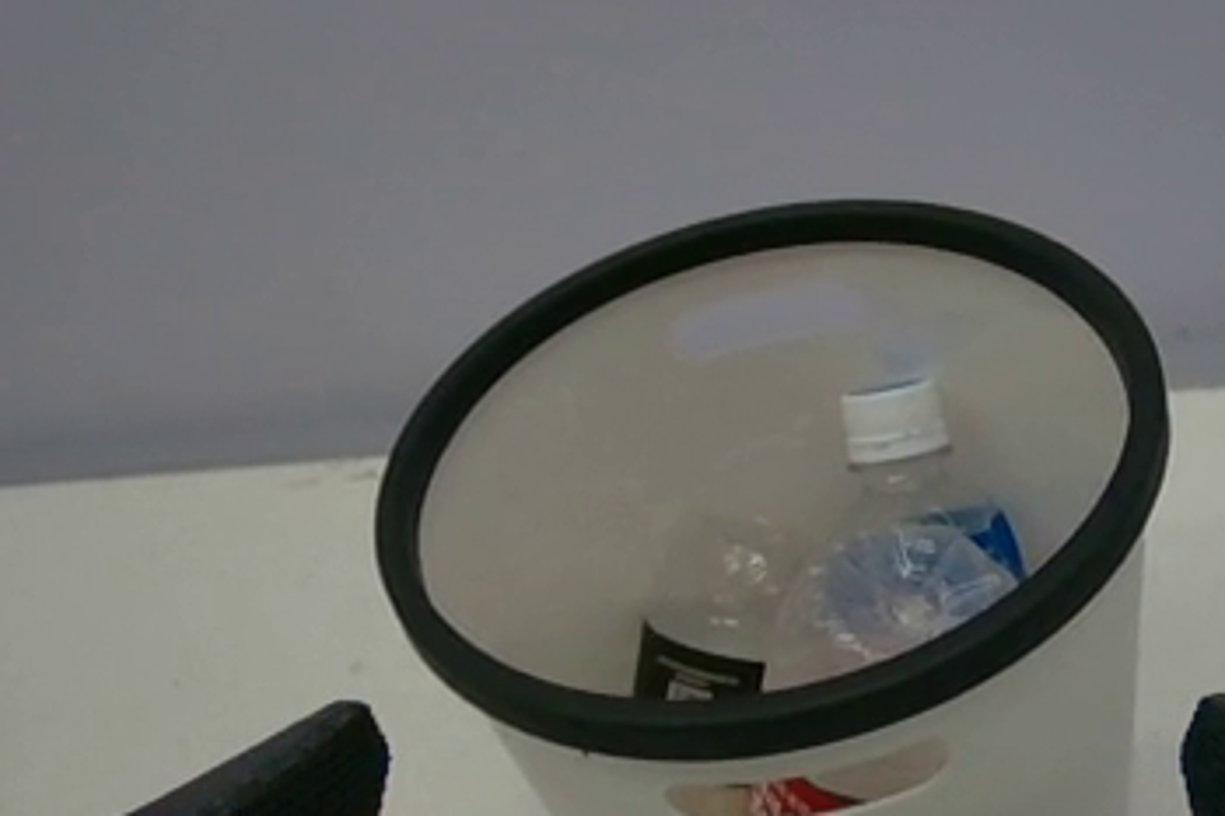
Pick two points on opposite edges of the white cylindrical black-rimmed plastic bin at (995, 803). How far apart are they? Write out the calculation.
True size ≈ 17.6 cm
Opposite edges: (402, 628), (1134, 700)
Apparent size = √((1134 - 402)² + (700 - 628)²) = 736 px
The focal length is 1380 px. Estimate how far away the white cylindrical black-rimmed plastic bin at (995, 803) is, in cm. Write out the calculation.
Depth = focal length · true size / apparent size = 1380 · 17.6 / 736 = 33.0 cm
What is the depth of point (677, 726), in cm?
27.2
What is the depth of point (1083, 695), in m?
0.313
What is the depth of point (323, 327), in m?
0.763
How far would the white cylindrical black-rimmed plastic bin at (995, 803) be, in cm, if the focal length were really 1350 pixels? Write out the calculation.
Depth = focal length · true size / apparent size = 1350 · 17.6 / 736 = 32.3 cm
